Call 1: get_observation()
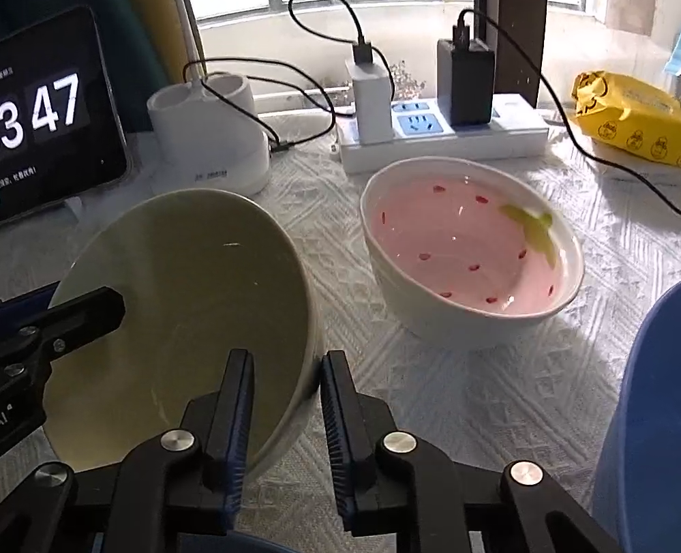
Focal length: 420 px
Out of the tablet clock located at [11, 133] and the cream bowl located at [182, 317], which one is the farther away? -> the tablet clock
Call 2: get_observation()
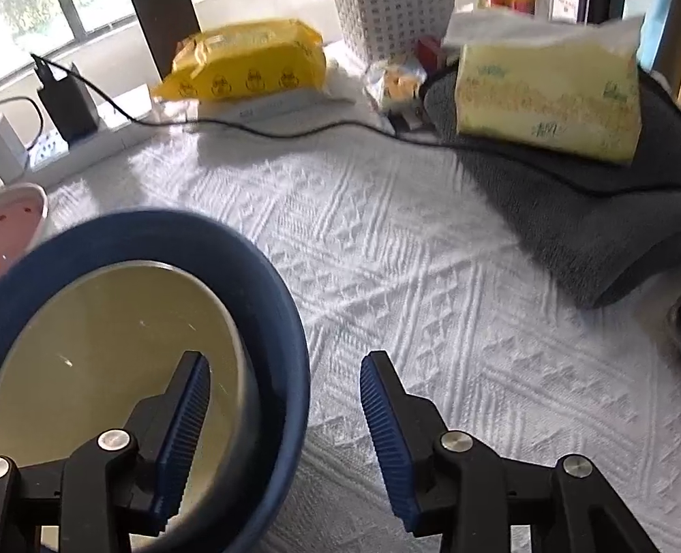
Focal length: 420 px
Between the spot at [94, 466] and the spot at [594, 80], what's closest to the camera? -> the spot at [94, 466]
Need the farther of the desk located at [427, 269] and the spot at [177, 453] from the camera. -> the desk located at [427, 269]
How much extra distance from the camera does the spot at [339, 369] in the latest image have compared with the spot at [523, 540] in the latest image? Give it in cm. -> 6.2 cm
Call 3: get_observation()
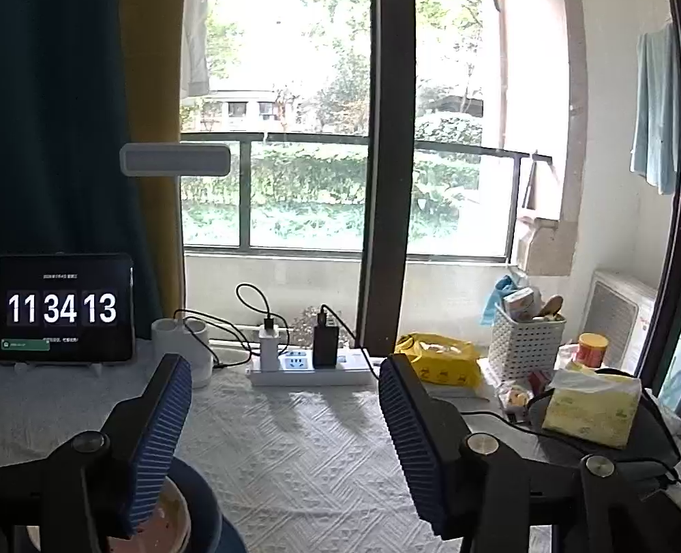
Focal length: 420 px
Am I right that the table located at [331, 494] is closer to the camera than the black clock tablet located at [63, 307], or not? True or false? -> true
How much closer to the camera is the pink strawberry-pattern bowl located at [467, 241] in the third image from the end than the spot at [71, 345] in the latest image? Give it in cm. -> 30.4 cm
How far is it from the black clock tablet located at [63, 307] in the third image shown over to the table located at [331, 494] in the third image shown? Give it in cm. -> 48.9 cm
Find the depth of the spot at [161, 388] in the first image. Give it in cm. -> 15.8 cm
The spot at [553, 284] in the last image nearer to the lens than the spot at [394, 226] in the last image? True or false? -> false
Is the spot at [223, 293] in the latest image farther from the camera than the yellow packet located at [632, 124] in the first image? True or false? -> true
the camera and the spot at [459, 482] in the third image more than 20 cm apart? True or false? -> false
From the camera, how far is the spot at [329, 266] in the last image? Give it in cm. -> 214.5 cm
